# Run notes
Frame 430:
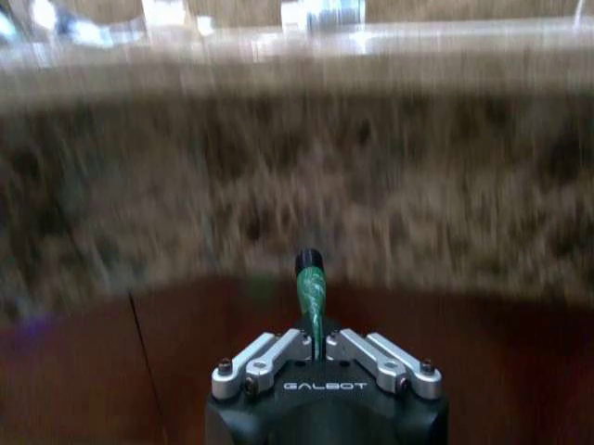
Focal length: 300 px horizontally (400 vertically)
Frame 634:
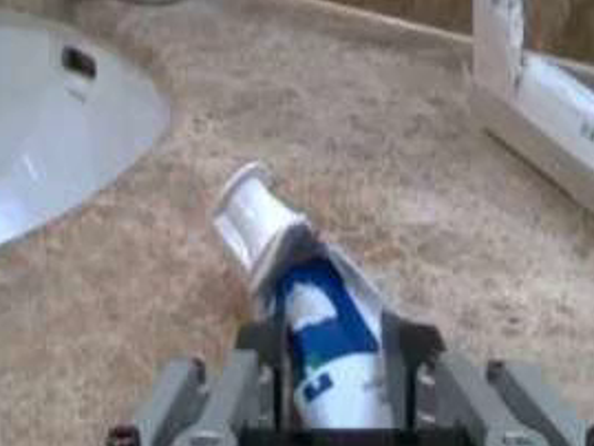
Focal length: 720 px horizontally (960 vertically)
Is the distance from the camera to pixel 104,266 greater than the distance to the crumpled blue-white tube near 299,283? Yes
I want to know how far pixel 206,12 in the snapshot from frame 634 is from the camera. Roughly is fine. It's roughly 0.53m from the lens.
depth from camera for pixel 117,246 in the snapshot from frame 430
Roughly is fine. 0.32m or so.
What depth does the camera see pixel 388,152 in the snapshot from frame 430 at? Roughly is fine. It's 0.30m away.
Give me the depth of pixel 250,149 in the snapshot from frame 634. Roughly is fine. Its depth is about 0.36m.
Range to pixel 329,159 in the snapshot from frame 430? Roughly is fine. 0.31m or so.
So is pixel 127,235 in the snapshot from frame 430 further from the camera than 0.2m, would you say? Yes
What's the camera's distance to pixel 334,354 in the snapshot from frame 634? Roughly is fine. About 0.20m from the camera.
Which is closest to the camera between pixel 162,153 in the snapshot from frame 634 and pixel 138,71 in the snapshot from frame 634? Closer: pixel 162,153 in the snapshot from frame 634
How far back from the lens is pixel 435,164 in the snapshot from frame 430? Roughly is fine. Roughly 0.29m.
